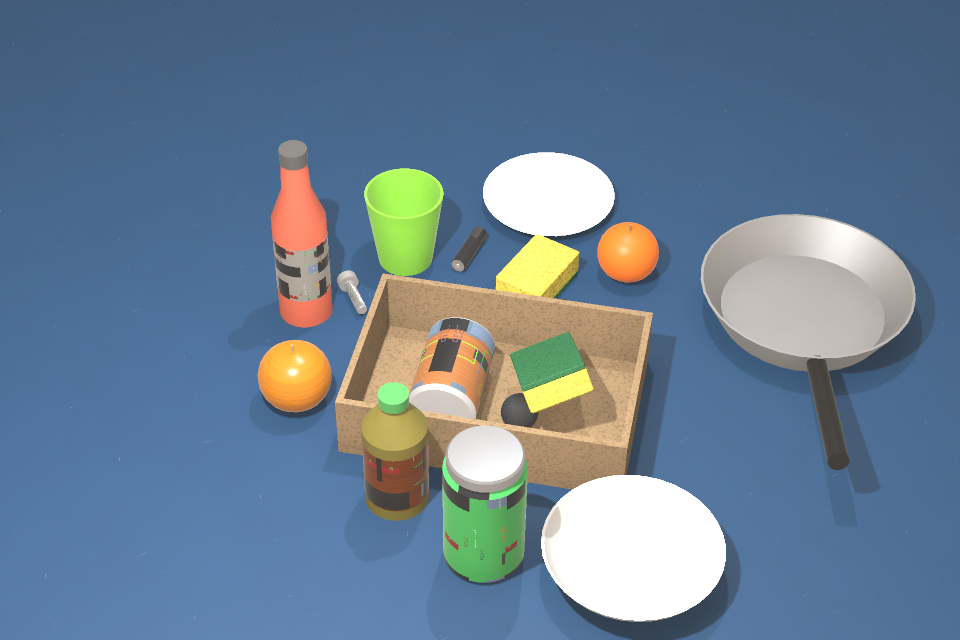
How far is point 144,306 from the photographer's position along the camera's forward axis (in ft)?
6.308

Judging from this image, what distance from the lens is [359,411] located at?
171.6 centimetres

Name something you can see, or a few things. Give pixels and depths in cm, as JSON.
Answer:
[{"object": "sponge", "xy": [540, 269], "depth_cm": 192.0}, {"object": "bottle", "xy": [395, 455], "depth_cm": 163.1}]

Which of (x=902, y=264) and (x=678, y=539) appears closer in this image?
(x=678, y=539)

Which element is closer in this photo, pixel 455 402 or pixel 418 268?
pixel 455 402

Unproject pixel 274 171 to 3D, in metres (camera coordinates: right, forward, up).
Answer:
(-0.257, 2.102, 0.185)

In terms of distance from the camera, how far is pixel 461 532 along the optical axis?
1594mm

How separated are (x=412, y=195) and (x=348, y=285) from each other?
0.134 metres

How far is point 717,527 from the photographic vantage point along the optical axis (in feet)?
5.406

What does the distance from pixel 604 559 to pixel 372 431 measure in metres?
0.262

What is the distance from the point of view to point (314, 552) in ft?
5.475

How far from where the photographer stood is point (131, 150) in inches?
83.84

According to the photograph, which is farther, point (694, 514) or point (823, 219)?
point (823, 219)

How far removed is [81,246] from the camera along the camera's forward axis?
6.549 feet

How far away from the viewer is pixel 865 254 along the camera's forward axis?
6.425 feet

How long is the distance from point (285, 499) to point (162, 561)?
5.50 inches

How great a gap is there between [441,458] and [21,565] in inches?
16.96

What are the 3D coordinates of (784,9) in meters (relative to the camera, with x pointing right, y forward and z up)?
(0.429, 2.375, 0.438)
